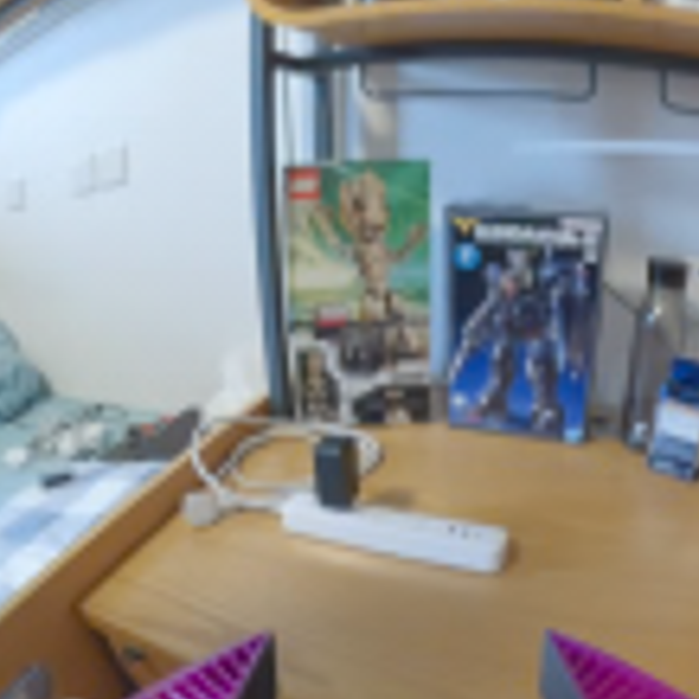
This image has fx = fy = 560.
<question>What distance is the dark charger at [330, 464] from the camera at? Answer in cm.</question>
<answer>Approx. 53.9 cm</answer>
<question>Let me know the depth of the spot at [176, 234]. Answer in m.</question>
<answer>Approx. 1.079 m</answer>
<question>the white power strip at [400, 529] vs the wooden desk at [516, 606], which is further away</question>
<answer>The white power strip</answer>
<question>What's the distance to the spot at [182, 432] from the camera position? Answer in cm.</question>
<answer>Approx. 106.6 cm</answer>
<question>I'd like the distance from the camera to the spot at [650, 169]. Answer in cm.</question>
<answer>Approx. 69.6 cm</answer>
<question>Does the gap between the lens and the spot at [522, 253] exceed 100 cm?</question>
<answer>No</answer>
